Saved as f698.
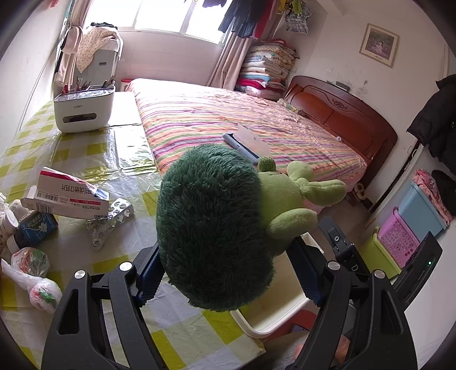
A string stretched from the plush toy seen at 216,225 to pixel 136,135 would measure four hundred eighty-six millimetres.
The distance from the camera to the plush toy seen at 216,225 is seventy-five millimetres.
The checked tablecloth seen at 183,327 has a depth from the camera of one hundred fifty-four millimetres.
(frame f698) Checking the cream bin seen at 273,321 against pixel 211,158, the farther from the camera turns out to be the cream bin seen at 273,321.
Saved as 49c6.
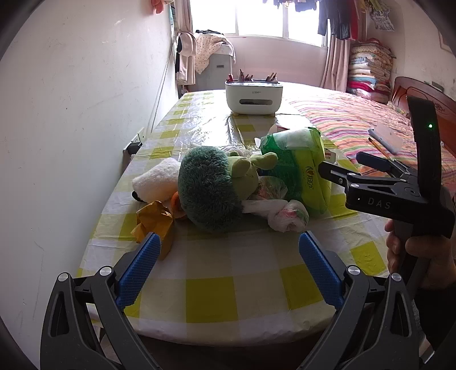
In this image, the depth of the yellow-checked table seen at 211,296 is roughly one hundred sixty-nine millimetres.
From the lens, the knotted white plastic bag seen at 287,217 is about one hundred ninety-two millimetres away.
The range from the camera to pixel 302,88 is one thousand one hundred three millimetres.
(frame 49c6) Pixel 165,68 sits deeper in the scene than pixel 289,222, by nine hundred eighteen millimetres.
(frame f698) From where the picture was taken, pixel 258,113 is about one thousand one hundred thirteen millimetres away.
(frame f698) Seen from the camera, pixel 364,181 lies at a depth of one thousand six hundred fifteen millimetres.
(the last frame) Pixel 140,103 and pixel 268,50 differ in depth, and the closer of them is pixel 140,103.
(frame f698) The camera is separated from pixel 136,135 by four hundred forty-six millimetres.
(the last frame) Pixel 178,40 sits one thousand one hundred fifty-six millimetres from the camera.
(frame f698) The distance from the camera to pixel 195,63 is two thousand two hundred twenty-eight millimetres.
